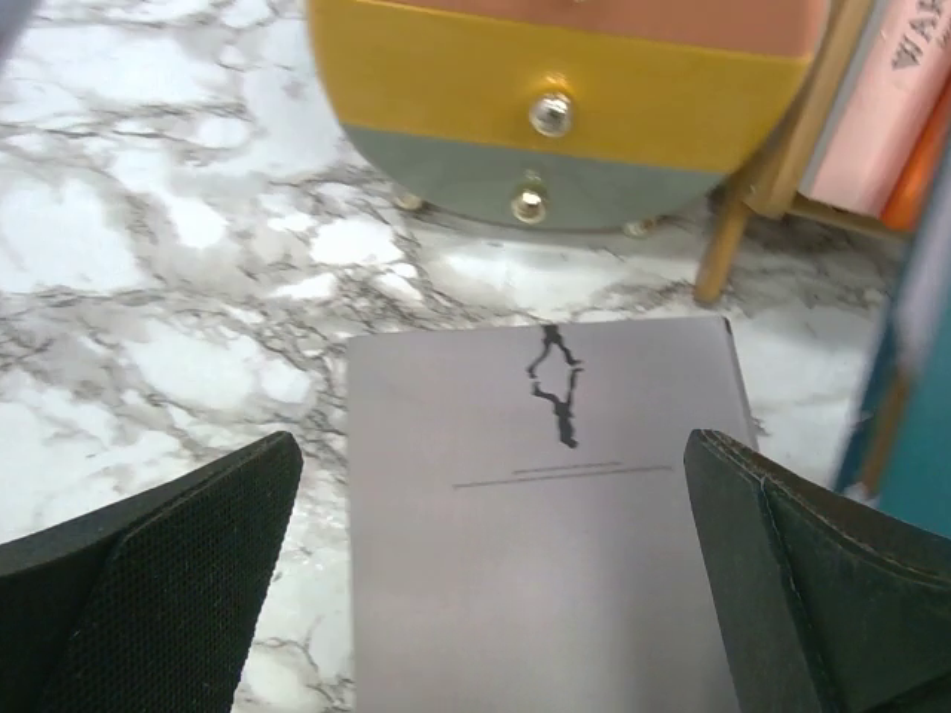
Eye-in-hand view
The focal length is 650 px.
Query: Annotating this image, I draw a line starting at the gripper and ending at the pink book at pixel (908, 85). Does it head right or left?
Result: Right
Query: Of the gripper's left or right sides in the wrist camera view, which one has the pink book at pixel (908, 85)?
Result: Right
